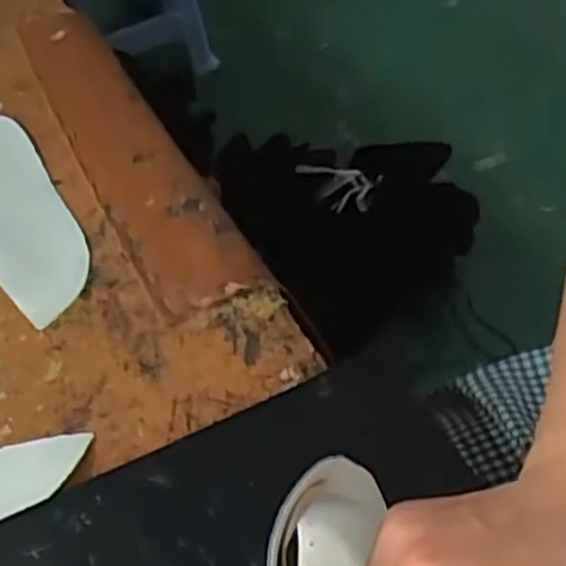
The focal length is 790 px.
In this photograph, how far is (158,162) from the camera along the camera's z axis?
481mm

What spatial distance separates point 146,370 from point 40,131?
0.725 feet

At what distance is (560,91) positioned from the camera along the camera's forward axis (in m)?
1.745

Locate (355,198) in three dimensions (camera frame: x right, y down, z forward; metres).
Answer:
(0.117, -0.134, 1.313)

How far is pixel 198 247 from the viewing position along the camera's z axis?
16.64 inches

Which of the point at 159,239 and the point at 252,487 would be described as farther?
the point at 159,239

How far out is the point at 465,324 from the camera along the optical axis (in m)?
1.262

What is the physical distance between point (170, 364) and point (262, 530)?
111 mm

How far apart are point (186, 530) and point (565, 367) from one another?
0.151m

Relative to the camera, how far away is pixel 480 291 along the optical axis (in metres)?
1.317

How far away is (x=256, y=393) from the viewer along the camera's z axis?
36.6 centimetres

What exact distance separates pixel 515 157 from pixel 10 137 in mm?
1229

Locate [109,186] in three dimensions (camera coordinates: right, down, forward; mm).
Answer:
(-101, -55, 470)

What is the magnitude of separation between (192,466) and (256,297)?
111mm

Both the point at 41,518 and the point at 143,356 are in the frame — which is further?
the point at 143,356

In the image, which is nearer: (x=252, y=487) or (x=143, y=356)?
(x=252, y=487)

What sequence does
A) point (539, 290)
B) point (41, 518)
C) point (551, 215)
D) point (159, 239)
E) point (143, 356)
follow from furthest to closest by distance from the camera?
point (551, 215) > point (539, 290) > point (159, 239) > point (143, 356) > point (41, 518)

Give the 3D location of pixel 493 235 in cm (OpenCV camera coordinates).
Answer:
(35.3, -7.6, 134.9)

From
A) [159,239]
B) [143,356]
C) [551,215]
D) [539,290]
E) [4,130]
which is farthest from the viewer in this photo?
[551,215]

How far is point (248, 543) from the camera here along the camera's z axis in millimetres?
288

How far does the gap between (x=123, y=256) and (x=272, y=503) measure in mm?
184

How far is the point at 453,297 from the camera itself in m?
1.276

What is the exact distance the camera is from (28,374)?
1.256 ft
